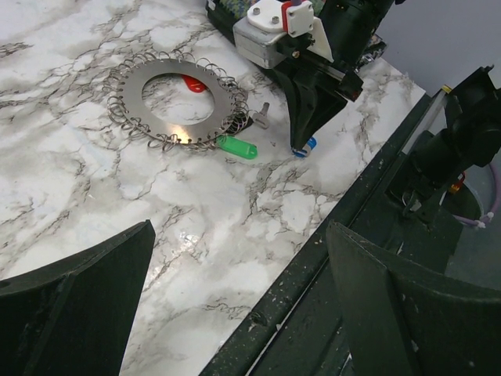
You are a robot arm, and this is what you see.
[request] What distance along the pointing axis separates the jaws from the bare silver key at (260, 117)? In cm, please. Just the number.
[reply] 25.3
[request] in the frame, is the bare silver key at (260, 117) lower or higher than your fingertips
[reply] Higher
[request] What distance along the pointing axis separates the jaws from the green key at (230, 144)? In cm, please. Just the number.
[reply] 19.0
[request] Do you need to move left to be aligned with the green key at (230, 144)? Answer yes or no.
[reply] Yes
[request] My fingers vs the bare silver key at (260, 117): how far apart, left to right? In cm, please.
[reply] 1.7 to the right
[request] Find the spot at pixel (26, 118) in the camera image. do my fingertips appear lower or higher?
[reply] Lower
